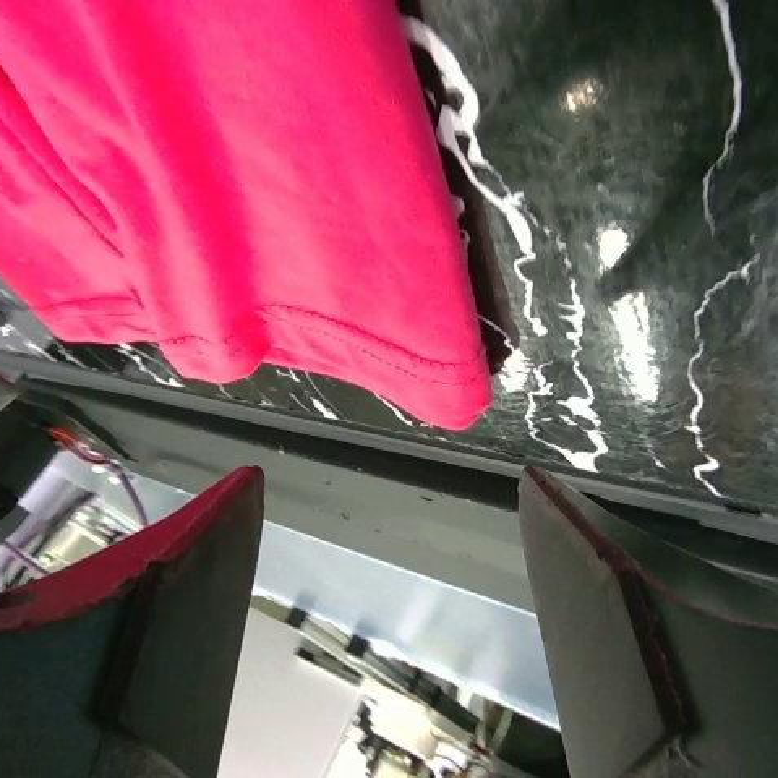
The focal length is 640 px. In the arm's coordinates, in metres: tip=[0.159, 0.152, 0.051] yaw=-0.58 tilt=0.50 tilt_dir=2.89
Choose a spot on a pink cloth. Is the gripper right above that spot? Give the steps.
Pink cloth: at (205, 179)
Going straight down, the gripper lands at: (439, 390)
Error right in the picture ≈ -0.063 m
Error up in the picture ≈ 0.039 m
Picture right, in the arm's axes = (cos(yaw), sin(yaw)) = (cos(-0.58), sin(-0.58)) = (0.836, -0.548)
Picture up, in the arm's axes = (-sin(yaw), cos(yaw)) = (0.548, 0.836)
Move = error right × picture right + error up × picture up = -0.063 × (0.836, -0.548) + 0.039 × (0.548, 0.836) = (-0.031, 0.067) m
Target = tip + move = (0.159, 0.152) + (-0.031, 0.067) = (0.128, 0.219) m
Length of the move = √((-0.031)² + 0.067²) = 0.074 m
Lined up (within 0.02 m)? 0.074 ≥ 0.02, so no
